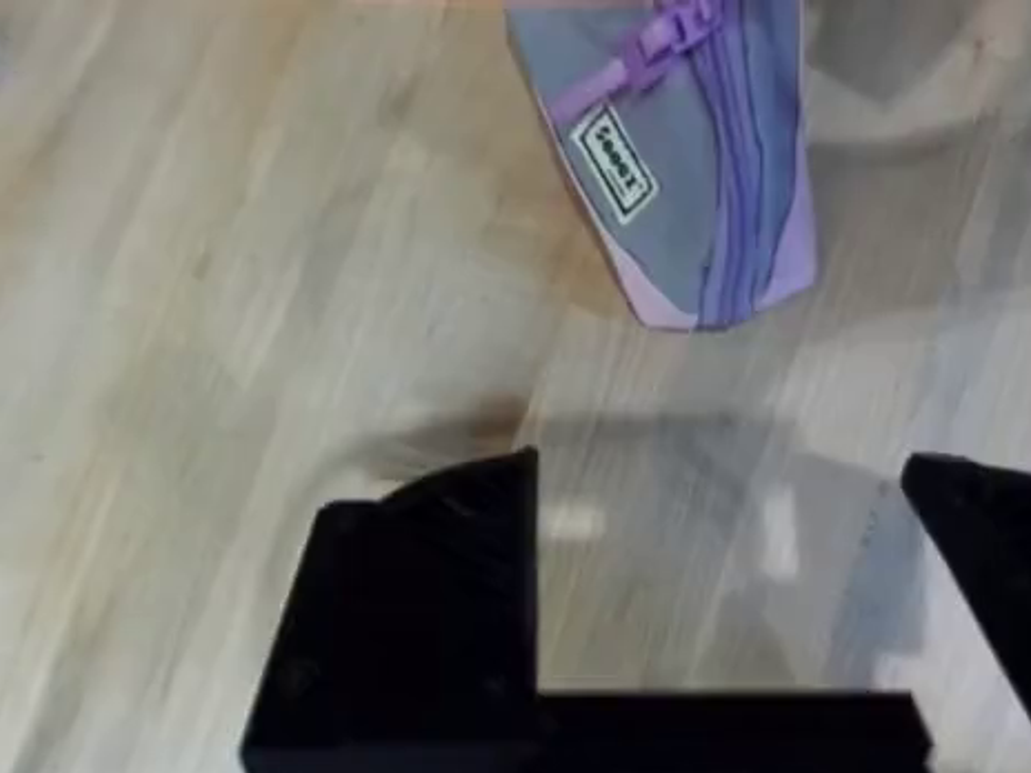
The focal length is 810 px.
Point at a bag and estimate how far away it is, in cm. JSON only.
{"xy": [663, 81], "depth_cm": 24.5}
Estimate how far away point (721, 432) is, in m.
0.314
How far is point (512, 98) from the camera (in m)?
0.334
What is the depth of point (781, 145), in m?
0.248
